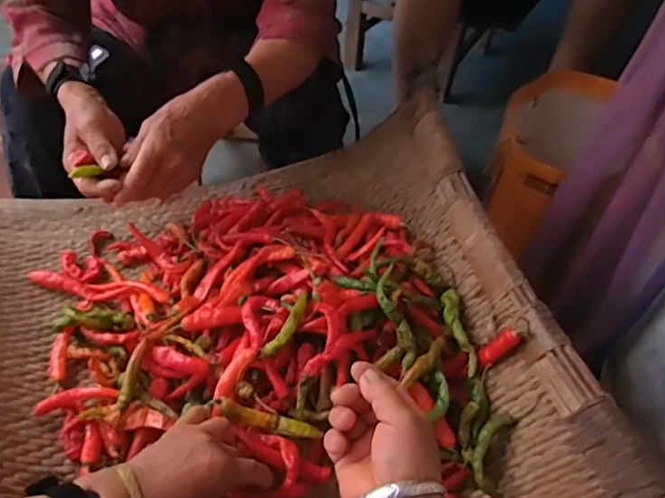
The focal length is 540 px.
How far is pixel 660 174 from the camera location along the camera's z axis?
0.625m

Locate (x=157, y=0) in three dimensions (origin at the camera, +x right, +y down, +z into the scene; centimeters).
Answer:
(-25.4, -34.6, 81.3)

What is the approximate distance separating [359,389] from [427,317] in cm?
22.9

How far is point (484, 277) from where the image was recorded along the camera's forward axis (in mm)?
601

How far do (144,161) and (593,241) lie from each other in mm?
564

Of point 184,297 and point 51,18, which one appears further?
point 51,18

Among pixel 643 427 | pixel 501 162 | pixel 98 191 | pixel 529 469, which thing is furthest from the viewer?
pixel 501 162

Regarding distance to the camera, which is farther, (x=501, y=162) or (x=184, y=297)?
(x=501, y=162)

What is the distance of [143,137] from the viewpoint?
0.585 metres

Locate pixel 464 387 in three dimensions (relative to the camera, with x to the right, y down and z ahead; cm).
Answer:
(13.2, 14.3, 54.6)

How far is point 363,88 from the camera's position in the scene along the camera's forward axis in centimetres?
157.6

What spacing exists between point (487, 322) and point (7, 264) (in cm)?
57.3

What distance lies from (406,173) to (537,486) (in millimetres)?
424

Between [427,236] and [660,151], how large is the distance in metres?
0.249

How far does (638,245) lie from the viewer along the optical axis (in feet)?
2.217

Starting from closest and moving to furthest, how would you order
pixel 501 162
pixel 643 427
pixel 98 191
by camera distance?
pixel 98 191
pixel 643 427
pixel 501 162

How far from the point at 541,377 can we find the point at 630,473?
0.368ft

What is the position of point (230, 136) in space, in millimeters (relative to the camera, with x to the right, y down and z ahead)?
(-258, -269, 1383)

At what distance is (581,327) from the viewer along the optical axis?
2.578 feet

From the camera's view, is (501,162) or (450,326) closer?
(450,326)

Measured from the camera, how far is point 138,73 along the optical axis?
92.4cm

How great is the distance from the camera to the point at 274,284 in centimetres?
60.7

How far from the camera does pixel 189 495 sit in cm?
39.3
